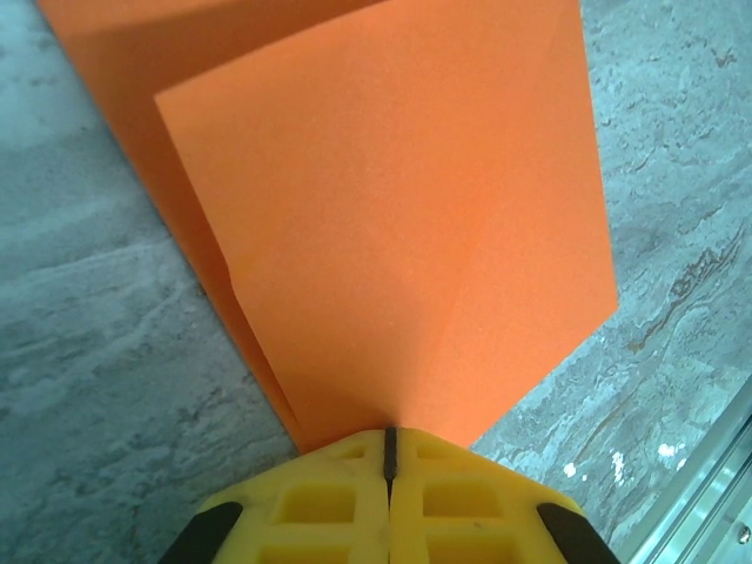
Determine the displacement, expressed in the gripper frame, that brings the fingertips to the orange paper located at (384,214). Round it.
0.00m left, 0.05m up, 0.01m forward
